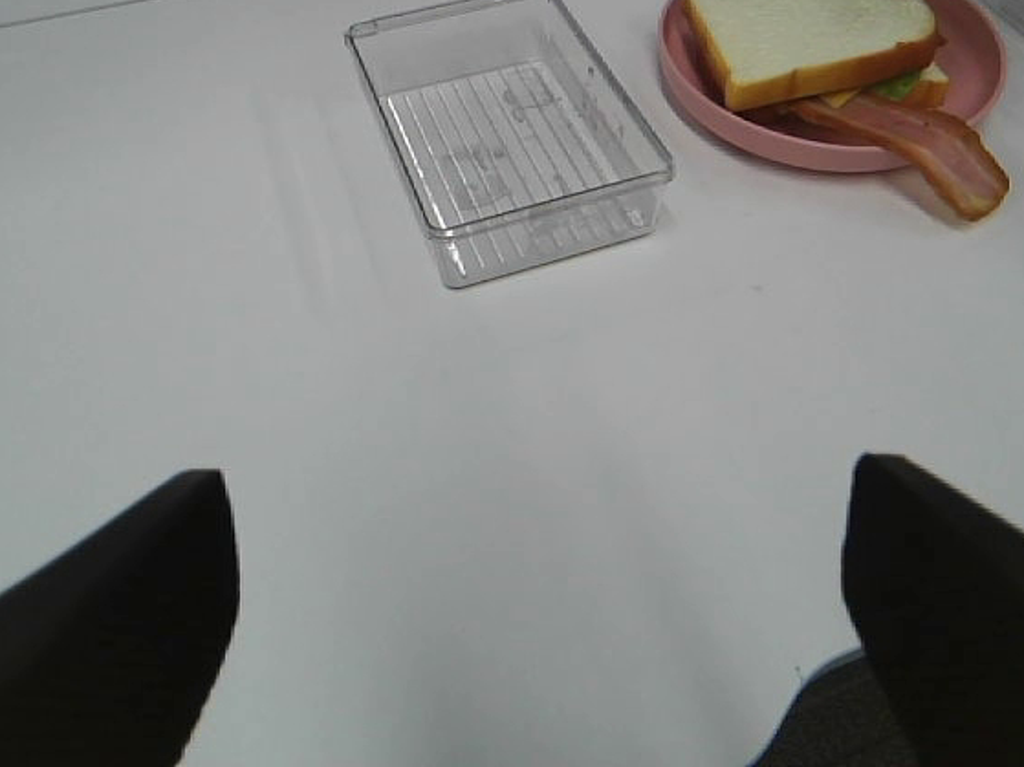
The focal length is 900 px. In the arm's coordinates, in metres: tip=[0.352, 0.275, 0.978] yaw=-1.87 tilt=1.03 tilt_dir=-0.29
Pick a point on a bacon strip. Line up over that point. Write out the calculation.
Bacon strip: at (931, 140)
Spot straight below the gripper: below the image
Error right in the image ~ 0.219 m
Error up in the image ~ 0.319 m
Image right, in the arm's axes = (cos(yaw), sin(yaw)) = (cos(-1.87), sin(-1.87)) = (-0.295, -0.956)
Image up, in the arm's axes = (-sin(yaw), cos(yaw)) = (0.956, -0.295)
Move = error right * image right + error up * image up = 0.219 * (-0.295, -0.956) + 0.319 * (0.956, -0.295) = (0.240, -0.303) m
Goal = tip + move = (0.352, 0.275) + (0.240, -0.303) = (0.592, -0.028) m
Length of the move = sqrt(0.240**2 + (-0.303)**2) = 0.387 m
Lined up before moving (within 0.02 m)? 0.387 >= 0.02, so no
